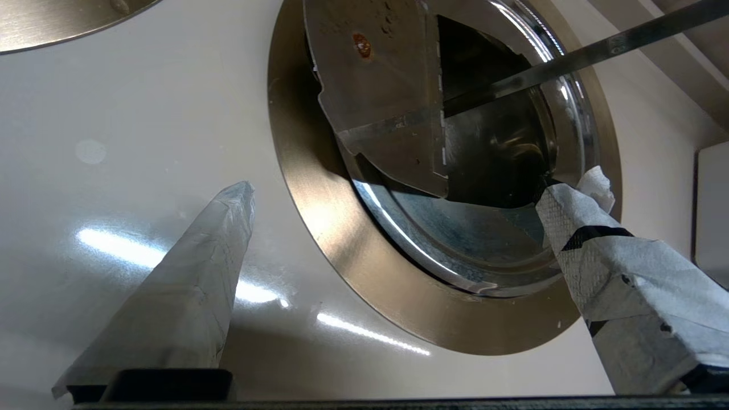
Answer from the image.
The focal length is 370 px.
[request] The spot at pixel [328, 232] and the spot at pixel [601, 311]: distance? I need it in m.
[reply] 0.118 meters
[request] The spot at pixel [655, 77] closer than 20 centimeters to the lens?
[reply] no
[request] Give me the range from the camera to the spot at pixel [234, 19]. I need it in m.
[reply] 0.175 meters
